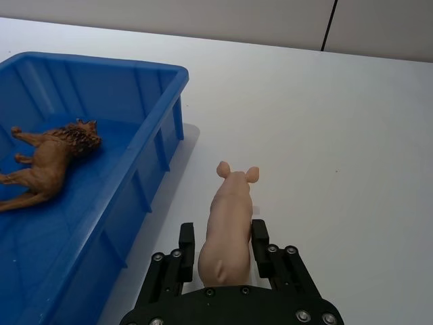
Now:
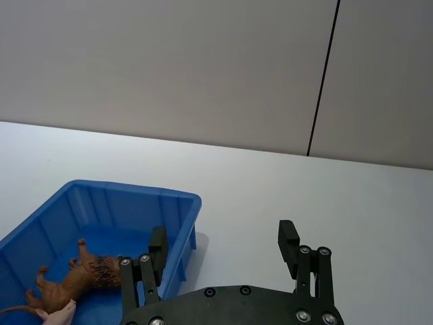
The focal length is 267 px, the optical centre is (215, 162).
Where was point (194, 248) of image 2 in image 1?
[181, 138]
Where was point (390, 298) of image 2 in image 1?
[415, 192]
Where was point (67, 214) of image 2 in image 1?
[22, 95]
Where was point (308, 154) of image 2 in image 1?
[322, 49]
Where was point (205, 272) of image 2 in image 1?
[193, 166]
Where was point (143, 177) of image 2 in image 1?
hidden
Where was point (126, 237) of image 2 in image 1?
[101, 128]
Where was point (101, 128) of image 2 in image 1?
[75, 22]
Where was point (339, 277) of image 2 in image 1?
[356, 171]
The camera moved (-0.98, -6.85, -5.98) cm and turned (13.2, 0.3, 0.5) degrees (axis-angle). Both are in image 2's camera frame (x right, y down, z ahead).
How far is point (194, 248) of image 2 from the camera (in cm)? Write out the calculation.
Same point in image 1: (181, 138)
Lens distortion: small
Corrected for the turn = (181, 138) rotated by (-13.2, -0.3, -0.5) degrees = (179, 200)
Parallax in y = 200 - 248 = -48 px
Pixels from centre = 200 - 162 = 38 px
Depth = (focal length * move down - pixels from centre * move ahead) / parallax = (267 * (-6.85) - 38 * (-5.98)) / (-48) = (-1828.95 - (-227.24)) / (-48) = -1601.71 / (-48) = 33.4 cm
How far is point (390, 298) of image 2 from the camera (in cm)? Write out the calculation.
Same point in image 1: (415, 192)
Lens distortion: small
Corrected for the turn = (415, 192) rotated by (-13.2, -0.3, -0.5) degrees = (424, 255)
Parallax in y = 255 - 298 = -43 px
Pixels from centre = 255 - 162 = 93 px
Depth = (focal length * move down - pixels from centre * move ahead) / parallax = (267 * (-6.85) - 93 * (-5.98)) / (-43) = (-1828.95 - (-556.14)) / (-43) = -1272.81 / (-43) = 29.6 cm
